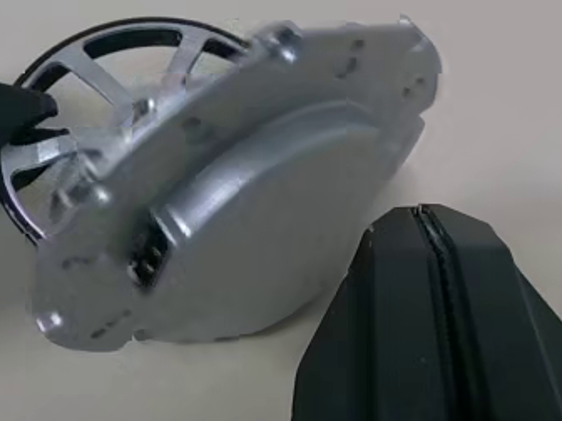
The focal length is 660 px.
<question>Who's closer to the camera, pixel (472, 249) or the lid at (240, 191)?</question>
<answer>pixel (472, 249)</answer>
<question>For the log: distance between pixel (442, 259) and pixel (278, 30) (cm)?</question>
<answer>4 cm</answer>
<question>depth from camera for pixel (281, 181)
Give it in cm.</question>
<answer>10 cm</answer>
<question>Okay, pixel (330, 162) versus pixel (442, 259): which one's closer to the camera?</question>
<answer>pixel (442, 259)</answer>
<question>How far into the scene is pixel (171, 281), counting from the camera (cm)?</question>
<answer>11 cm</answer>
